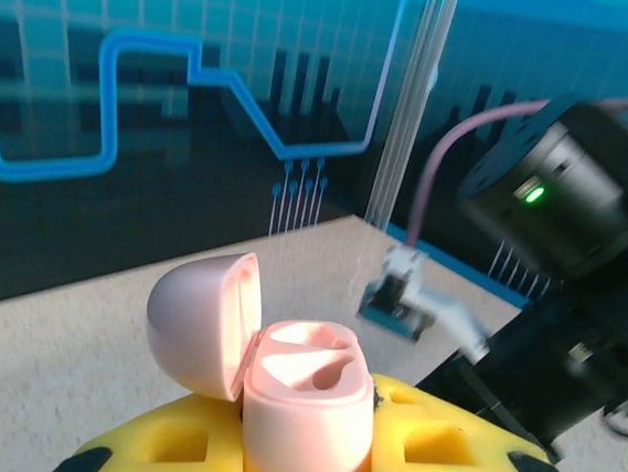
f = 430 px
Going straight from the spot at column 118, row 459 to the pink charging case at column 307, row 413 covers 2.8 cm.
Between the pink charging case at column 307, row 413 and the spot at column 81, row 149, the one that comes first in depth is the pink charging case at column 307, row 413.
As the crow flies, the spot at column 481, row 33 to the spot at column 252, row 112 is 41.4 cm.
Weighing the spot at column 481, row 33 against the spot at column 118, row 459 for camera distance, the nearer is the spot at column 118, row 459.
The distance from the camera to the spot at column 455, row 192 is 80.6 cm.
Of the spot at column 80, row 90 and the spot at column 492, row 278, the one in front from the camera's view is the spot at column 80, row 90.
